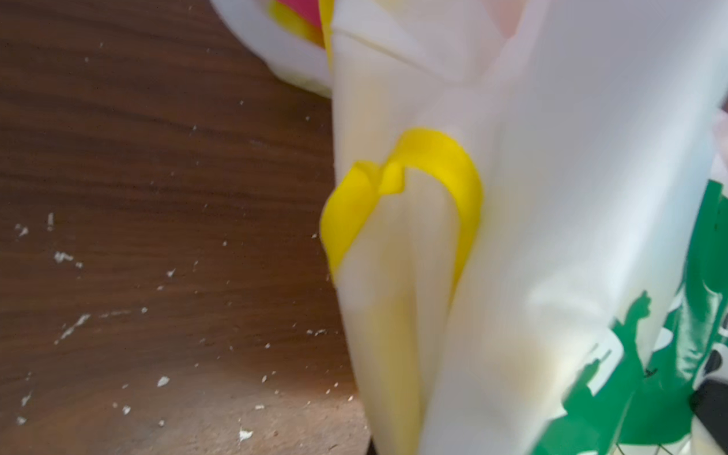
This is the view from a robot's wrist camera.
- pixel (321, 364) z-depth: 265 millimeters.
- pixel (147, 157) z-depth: 228 millimeters.
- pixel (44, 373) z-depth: 212 millimeters.
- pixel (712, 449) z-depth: 158 millimeters.
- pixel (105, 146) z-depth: 221 millimeters.
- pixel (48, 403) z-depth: 213 millimeters.
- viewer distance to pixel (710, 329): 150 millimeters.
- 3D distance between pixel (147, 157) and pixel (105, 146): 18 millimeters.
